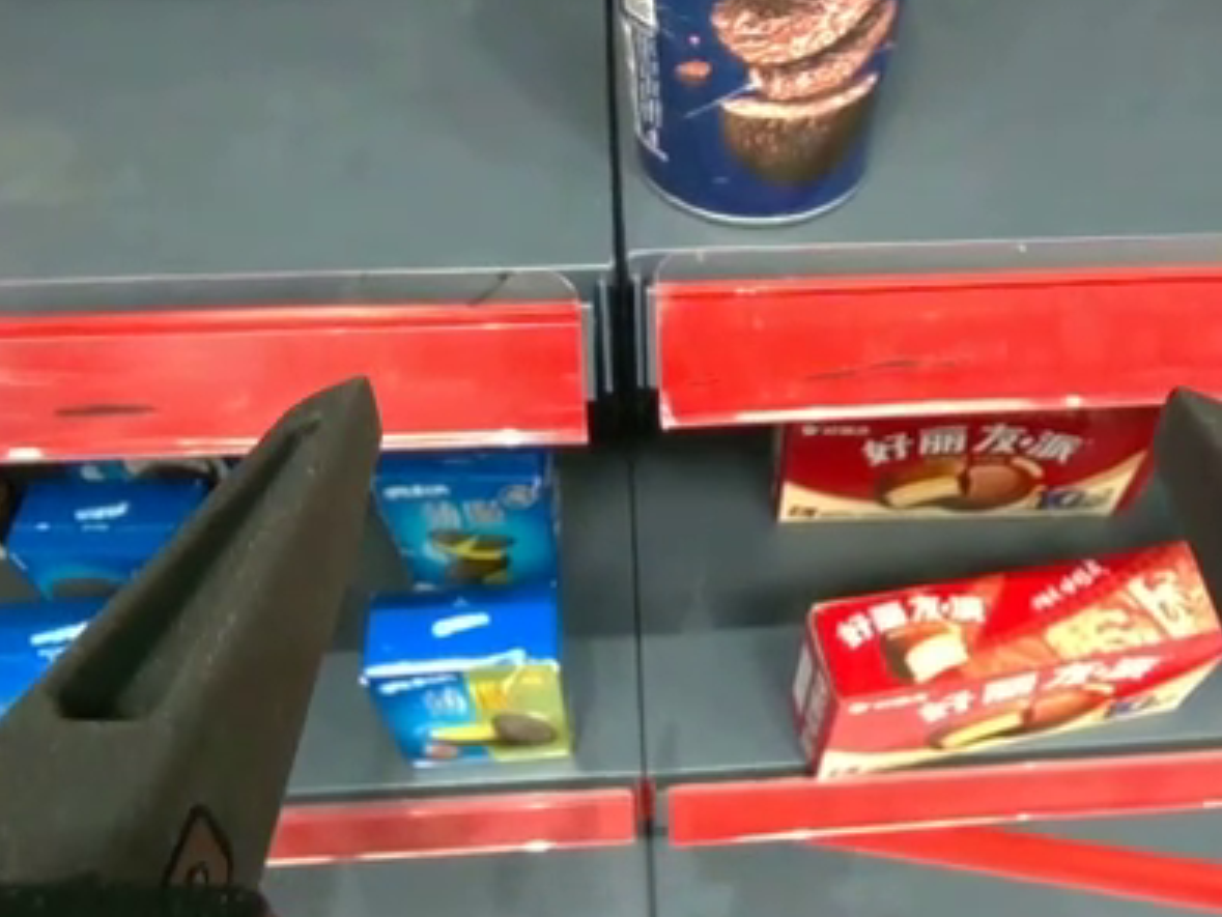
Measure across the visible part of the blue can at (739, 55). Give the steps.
Real size ≈ 6.5 cm
Opposite edges: (626, 55), (887, 55)
Apparent size = 887 - 626 = 261 px
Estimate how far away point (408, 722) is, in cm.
51.3
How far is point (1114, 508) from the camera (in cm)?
64.7
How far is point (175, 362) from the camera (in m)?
0.266
